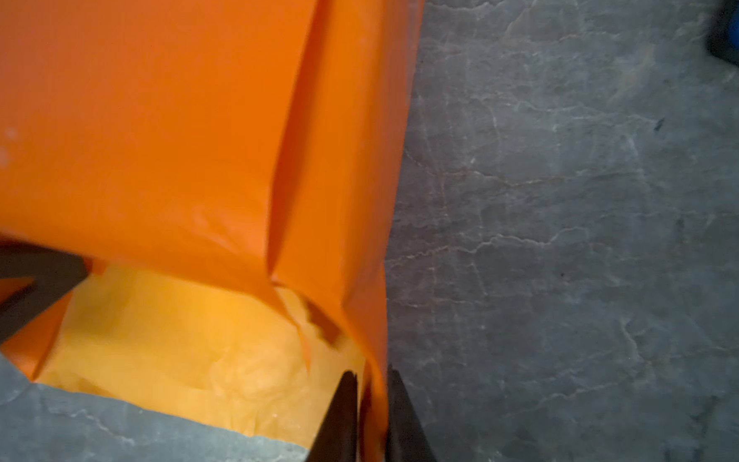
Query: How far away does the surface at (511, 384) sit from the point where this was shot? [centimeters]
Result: 10.6 cm
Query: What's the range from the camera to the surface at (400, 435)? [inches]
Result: 2.6 in
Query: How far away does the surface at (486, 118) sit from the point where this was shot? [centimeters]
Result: 11.8 cm
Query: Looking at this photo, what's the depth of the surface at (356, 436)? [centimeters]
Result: 7.5 cm
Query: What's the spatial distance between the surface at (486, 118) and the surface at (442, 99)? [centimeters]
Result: 2.0 cm
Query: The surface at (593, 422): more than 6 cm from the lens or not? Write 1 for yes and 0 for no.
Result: 1
